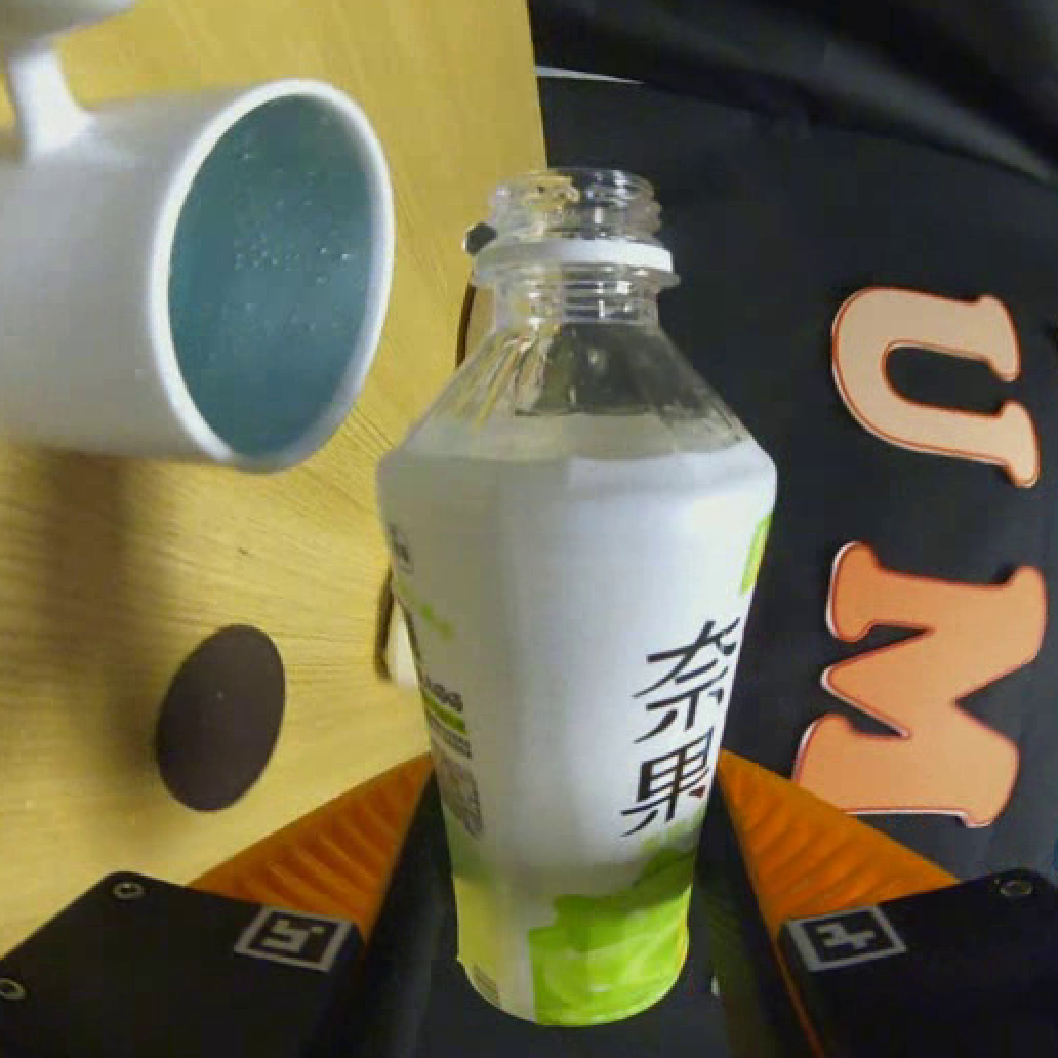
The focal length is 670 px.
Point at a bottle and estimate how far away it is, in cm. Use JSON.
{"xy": [575, 478], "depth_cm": 7.7}
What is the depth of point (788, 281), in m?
0.74
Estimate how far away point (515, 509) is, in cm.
7.6
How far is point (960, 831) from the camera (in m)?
0.54
